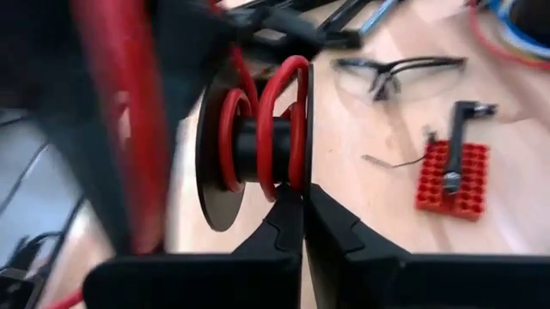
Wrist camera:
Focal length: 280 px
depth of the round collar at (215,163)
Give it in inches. 4.3 in
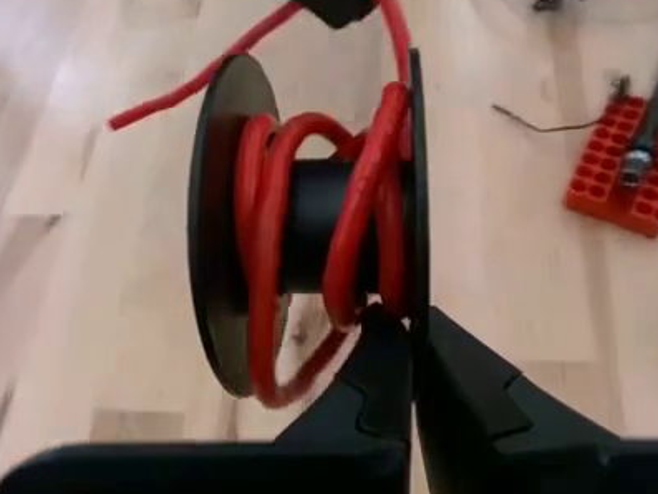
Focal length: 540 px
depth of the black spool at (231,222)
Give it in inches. 4.3 in
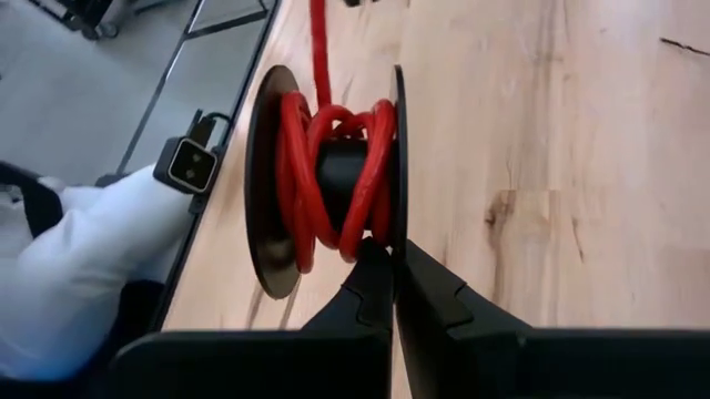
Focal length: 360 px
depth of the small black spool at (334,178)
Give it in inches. 4.1 in
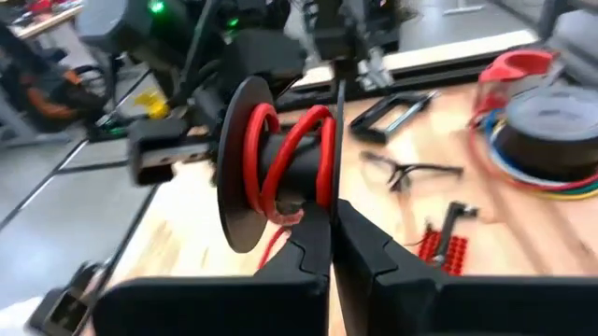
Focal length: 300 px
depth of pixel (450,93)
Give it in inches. 22.1 in
